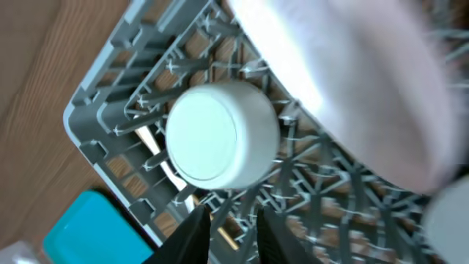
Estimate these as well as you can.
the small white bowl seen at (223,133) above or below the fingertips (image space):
Above.
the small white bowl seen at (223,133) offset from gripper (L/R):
9 mm to the left.
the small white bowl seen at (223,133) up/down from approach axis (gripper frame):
21 mm down.
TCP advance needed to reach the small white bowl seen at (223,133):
125 mm.
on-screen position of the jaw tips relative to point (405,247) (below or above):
Above.
